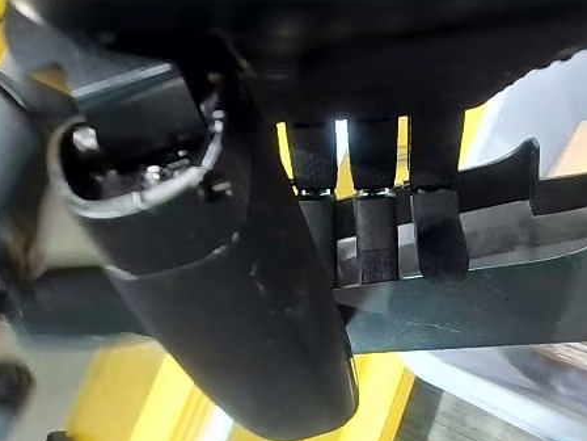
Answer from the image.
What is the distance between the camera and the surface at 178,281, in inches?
2.5 in
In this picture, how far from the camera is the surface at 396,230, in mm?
112 mm
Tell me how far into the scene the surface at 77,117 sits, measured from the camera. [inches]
2.6 in
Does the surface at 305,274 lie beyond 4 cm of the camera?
yes
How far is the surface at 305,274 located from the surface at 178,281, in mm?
23 mm
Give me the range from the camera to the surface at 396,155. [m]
0.114 m
